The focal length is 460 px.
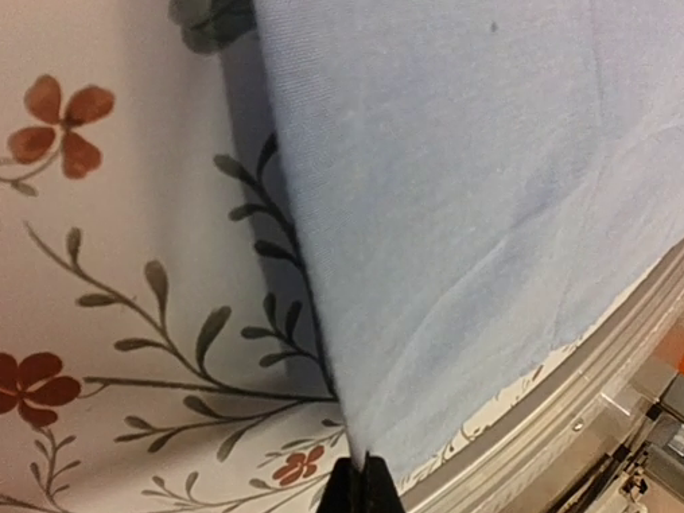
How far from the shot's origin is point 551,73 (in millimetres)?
94

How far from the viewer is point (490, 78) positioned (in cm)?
8.5

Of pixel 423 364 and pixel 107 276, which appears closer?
pixel 107 276

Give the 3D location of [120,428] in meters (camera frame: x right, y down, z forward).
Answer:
(-0.044, 0.035, 0.080)

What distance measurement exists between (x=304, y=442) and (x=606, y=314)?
0.180 m

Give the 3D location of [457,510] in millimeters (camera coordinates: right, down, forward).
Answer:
(63, 144, 226)

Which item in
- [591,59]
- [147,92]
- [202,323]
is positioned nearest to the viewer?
[147,92]

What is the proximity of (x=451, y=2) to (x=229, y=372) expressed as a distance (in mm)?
82

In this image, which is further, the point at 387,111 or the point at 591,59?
the point at 591,59

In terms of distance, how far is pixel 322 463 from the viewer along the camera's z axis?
0.125m

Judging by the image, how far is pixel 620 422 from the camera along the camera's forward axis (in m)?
0.463

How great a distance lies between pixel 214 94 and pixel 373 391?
0.253 ft

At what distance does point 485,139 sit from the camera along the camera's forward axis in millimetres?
91

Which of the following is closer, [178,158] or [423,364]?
[178,158]

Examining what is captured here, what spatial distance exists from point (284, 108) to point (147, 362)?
0.051 meters

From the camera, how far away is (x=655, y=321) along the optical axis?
30.3 centimetres

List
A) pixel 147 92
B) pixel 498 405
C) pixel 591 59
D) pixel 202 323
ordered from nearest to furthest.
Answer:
pixel 147 92
pixel 202 323
pixel 591 59
pixel 498 405

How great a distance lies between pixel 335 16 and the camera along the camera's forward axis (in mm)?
62

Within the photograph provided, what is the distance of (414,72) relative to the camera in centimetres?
7.4

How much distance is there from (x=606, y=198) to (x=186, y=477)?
15.3 cm

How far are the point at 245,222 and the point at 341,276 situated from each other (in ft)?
0.069

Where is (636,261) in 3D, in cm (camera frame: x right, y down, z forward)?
(14.2, 0.4, 19.1)

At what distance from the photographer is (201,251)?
0.242 ft
